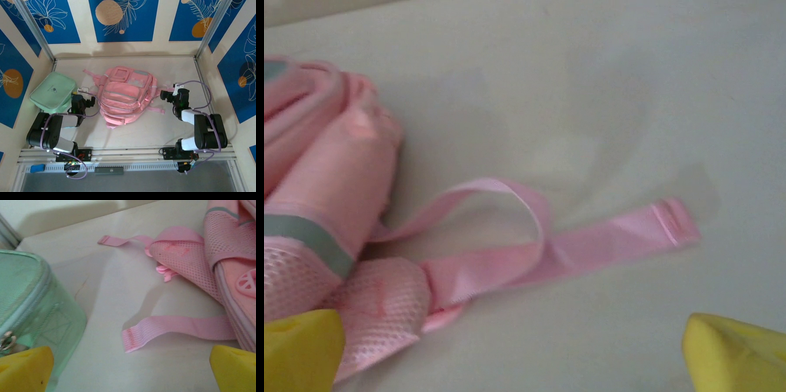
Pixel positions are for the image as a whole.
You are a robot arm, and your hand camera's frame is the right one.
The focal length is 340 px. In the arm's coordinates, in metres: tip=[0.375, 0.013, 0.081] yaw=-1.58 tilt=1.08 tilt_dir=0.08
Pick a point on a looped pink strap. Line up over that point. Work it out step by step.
Looped pink strap: pixel (581, 246)
Spot straight below the gripper: (539, 370)
Error right in the image ≈ 0.023 m
Error up in the image ≈ 0.058 m
Image right, in the arm's axes = (cos(yaw), sin(yaw)) = (cos(-1.58), sin(-1.58)) = (-0.009, -1.000)
Image up, in the arm's axes = (-sin(yaw), cos(yaw)) = (1.000, -0.009)
Move = error right × image right + error up × image up = 0.023 × (-0.009, -1.000) + 0.058 × (1.000, -0.009) = (0.058, -0.024) m
Goal = tip + move = (0.375, 0.013) + (0.058, -0.024) = (0.433, -0.011) m
Length of the move = √(0.058² + (-0.024)²) = 0.063 m
Lined up before moving (within 0.02 m)? 0.063 ≥ 0.02, so no
